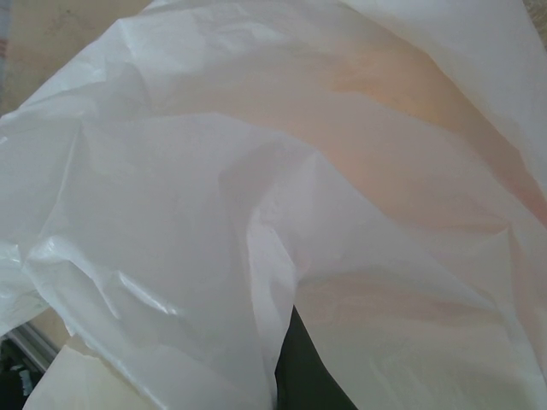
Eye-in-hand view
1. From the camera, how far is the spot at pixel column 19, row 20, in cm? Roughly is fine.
56
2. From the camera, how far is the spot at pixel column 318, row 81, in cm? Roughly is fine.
24
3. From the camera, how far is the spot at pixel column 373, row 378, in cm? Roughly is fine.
21
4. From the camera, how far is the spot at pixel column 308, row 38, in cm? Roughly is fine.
24
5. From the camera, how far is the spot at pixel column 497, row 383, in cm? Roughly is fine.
18
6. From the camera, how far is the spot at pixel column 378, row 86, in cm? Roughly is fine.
23
